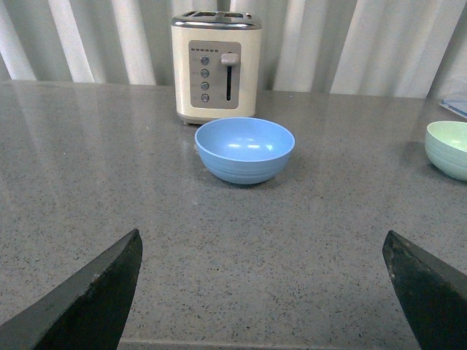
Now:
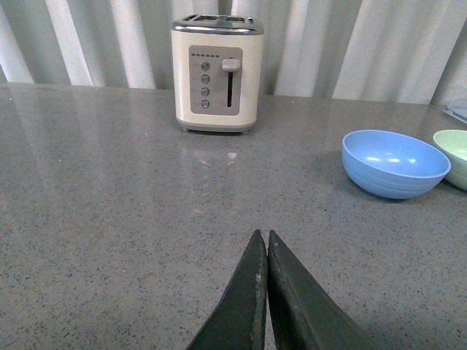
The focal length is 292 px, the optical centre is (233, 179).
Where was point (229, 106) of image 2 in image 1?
[228, 99]
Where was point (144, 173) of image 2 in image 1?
[146, 165]
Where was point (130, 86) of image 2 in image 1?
[131, 82]
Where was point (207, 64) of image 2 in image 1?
[206, 59]
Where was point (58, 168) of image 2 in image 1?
[63, 160]
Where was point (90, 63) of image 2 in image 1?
[91, 60]
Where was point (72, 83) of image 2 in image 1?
[74, 80]
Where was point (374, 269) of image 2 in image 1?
[368, 251]
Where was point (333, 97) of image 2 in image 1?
[331, 92]
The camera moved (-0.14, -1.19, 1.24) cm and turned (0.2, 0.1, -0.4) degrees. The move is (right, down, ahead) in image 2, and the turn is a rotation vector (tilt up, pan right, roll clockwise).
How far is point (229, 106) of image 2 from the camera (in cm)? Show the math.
Same point in image 1: (228, 99)
Lens distortion: small
Without the rotation = (228, 99) rotated by (-0.2, -0.1, 0.4) degrees = (228, 100)
Disparity in y = 100 − 106 = -6 px, too small to triangulate
Estimated depth ≈ 48.7 cm
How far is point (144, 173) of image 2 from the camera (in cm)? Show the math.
Same point in image 1: (146, 165)
Lens distortion: small
Without the rotation = (146, 165) rotated by (-0.2, -0.1, 0.4) degrees = (146, 165)
Disparity in y = 165 − 173 = -8 px, too small to triangulate
Estimated depth ≈ 41.4 cm
